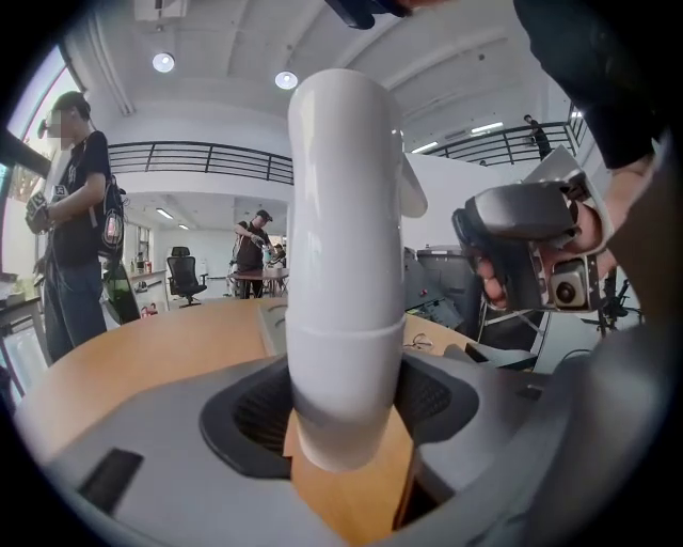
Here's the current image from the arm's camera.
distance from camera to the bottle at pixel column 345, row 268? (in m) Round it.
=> 0.1m
